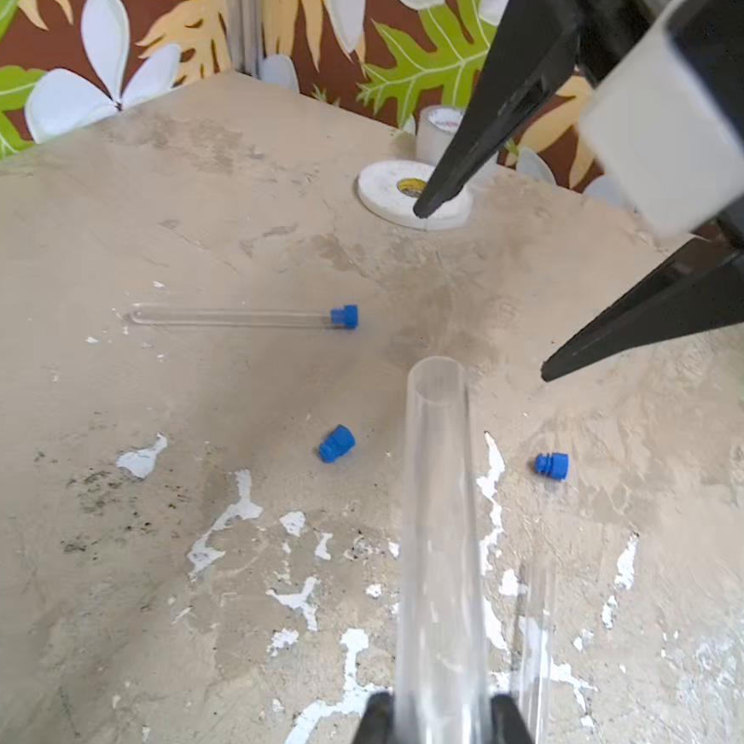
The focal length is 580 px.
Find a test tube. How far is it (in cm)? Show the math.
Location: (144, 312)
Edge pixels: (127, 315), (357, 317)
Span in the image = √((357 − 127)² + (317 − 315)²) = 230 px
Actual span ≈ 16.5 cm
Distance from the camera = focal length × actual span / span in the image = 580 × 16.5 / 230 = 41.6 cm
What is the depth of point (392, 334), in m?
0.454
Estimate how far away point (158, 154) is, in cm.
58.1
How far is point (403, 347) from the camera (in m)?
0.446
